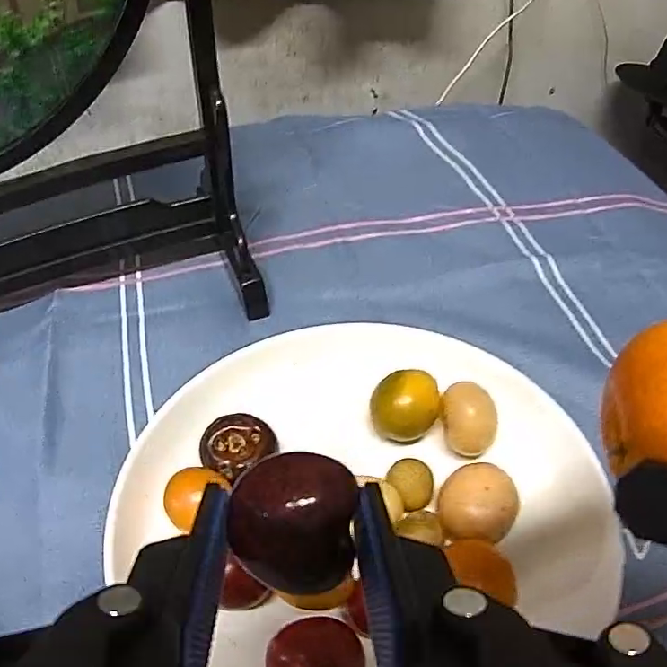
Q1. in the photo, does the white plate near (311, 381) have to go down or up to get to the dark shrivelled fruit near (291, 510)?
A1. down

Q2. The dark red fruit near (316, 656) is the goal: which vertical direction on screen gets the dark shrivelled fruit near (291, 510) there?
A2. down

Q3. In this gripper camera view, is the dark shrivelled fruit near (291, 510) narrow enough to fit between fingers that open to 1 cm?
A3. no

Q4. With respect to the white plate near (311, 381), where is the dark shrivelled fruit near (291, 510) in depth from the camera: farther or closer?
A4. closer

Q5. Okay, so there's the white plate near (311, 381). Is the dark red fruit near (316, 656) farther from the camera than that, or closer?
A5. closer

